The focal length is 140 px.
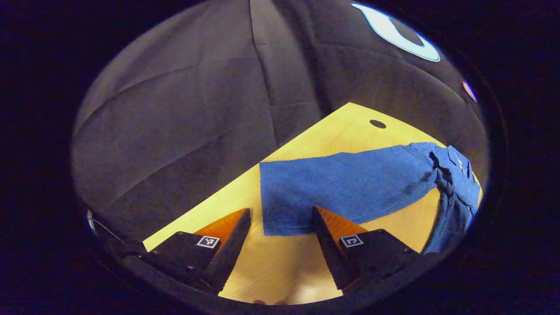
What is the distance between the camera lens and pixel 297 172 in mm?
193

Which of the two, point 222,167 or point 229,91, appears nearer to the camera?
point 229,91

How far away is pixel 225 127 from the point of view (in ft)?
1.447

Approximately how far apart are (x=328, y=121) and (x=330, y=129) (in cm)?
4.4

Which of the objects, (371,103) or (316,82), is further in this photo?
(316,82)

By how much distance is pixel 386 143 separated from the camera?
9.39 inches

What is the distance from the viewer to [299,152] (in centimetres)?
22.8

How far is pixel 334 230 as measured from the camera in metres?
0.090

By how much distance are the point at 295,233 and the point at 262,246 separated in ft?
0.123

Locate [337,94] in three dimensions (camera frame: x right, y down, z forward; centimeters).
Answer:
(23.2, -29.1, 45.2)

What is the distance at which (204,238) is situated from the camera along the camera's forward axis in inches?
2.82

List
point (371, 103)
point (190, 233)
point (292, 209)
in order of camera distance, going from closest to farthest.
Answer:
point (190, 233)
point (292, 209)
point (371, 103)

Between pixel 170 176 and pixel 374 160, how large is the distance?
0.578m

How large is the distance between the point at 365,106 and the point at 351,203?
17.46 inches

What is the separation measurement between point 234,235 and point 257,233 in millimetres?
47

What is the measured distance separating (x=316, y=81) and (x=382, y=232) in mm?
592

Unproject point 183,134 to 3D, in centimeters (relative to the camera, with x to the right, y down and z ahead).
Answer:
(-29.7, -9.5, 35.7)

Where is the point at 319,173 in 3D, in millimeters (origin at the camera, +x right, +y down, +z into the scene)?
(57, 19, 189)

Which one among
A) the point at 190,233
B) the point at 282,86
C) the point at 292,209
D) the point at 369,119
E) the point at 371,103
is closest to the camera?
the point at 190,233

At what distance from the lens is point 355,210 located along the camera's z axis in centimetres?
14.0

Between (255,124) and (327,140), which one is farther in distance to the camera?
(255,124)

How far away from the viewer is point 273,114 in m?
0.520

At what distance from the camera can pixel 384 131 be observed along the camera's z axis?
0.275 meters
